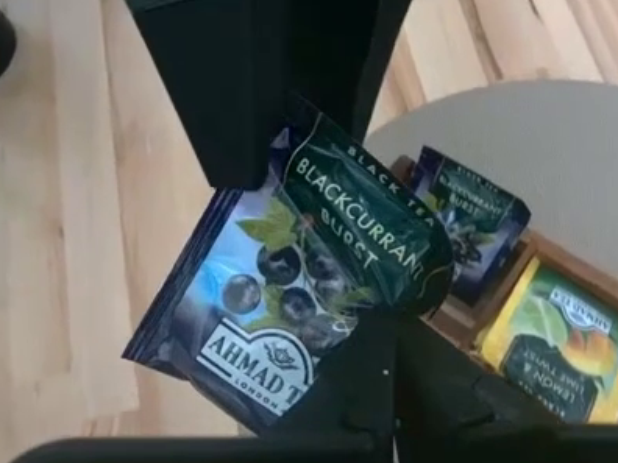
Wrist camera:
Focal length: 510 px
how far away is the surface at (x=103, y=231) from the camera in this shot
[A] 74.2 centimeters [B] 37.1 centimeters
B
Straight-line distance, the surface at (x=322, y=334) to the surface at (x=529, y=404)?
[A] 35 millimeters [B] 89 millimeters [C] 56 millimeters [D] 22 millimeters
C
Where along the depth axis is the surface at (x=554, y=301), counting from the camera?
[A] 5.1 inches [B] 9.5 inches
B
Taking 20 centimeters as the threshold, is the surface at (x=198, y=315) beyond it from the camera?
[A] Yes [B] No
B
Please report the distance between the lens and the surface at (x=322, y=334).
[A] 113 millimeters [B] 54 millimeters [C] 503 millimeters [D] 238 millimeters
A
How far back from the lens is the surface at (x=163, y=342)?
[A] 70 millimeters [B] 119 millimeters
B
